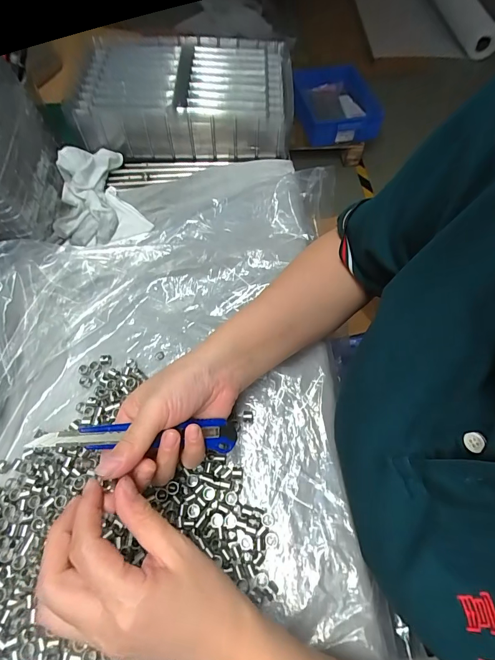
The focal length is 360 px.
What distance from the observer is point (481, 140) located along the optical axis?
195 millimetres

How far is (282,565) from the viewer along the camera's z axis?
0.924 ft

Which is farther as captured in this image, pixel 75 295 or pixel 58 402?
pixel 75 295

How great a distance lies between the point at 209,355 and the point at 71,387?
0.166m

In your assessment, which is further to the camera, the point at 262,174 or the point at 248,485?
the point at 262,174

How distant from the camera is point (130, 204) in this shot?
0.452 metres

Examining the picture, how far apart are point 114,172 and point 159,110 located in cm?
10.0

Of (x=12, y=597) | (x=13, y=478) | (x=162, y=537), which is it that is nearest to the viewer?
(x=162, y=537)

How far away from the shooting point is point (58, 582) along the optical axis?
194 millimetres

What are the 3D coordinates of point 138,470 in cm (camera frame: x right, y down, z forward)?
(-7.3, 9.4, 23.9)

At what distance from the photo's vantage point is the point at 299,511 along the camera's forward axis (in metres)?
0.299

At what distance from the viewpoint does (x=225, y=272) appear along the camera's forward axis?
1.341 feet

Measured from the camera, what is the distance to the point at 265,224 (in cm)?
44.1

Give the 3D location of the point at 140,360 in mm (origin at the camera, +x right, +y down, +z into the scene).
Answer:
(-110, 31, 367)

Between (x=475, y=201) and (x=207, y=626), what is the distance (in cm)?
27.6

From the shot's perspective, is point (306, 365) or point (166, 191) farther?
point (166, 191)

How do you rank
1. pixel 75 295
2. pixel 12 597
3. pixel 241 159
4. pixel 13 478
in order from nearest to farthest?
1. pixel 12 597
2. pixel 13 478
3. pixel 75 295
4. pixel 241 159

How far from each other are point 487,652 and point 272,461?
178mm

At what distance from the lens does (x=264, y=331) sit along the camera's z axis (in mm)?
308

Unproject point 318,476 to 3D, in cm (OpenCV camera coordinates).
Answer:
(6.1, 12.6, 30.9)

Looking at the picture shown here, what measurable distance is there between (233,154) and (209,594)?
0.492 meters

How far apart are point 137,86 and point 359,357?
44.7 cm

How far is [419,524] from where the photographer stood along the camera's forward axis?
0.216 metres
